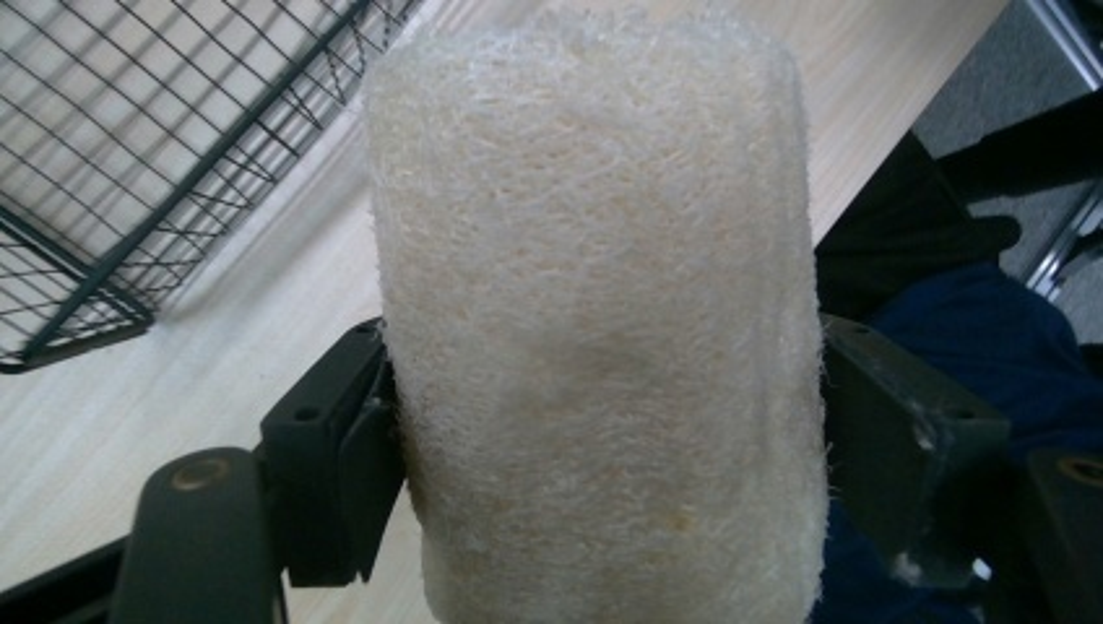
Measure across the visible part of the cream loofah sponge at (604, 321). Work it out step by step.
Real size ≈ 5.7 cm
Opposite edges: (390, 336), (815, 307)
Apparent size = √((815 − 390)² + (336 − 307)²) = 426 px
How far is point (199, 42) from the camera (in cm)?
21.0
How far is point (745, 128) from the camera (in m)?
0.063
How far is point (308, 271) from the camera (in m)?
0.229
